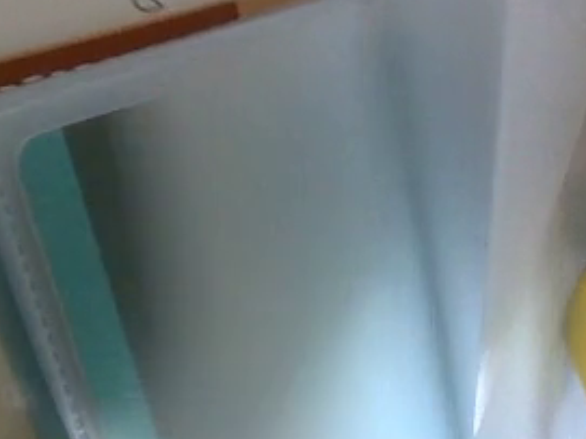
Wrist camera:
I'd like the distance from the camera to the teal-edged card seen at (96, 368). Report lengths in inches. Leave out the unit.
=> 4.3
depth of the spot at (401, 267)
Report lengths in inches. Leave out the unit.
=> 5.6
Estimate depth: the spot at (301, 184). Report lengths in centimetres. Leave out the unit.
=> 12.5
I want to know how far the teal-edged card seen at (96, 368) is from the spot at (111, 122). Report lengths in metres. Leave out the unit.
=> 0.031
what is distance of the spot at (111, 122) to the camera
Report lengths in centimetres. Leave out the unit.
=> 10.6
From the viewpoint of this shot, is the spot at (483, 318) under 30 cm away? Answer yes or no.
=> yes
